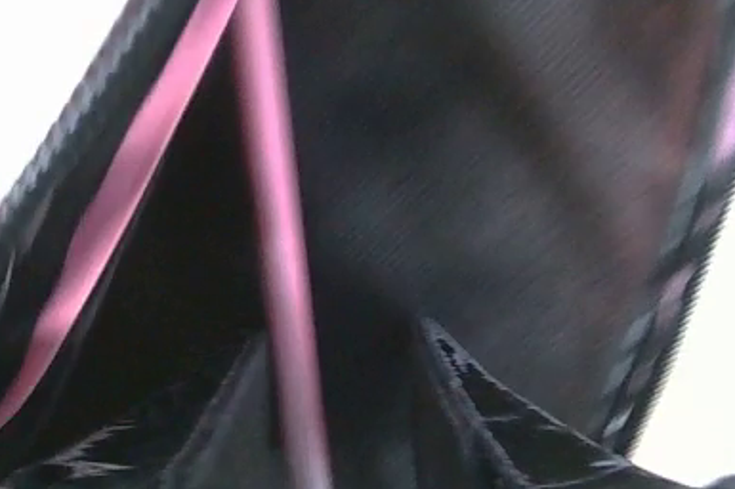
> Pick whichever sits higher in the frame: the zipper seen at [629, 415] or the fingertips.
the fingertips
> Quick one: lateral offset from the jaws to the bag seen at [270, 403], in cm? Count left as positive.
1.2
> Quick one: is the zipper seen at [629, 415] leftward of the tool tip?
no
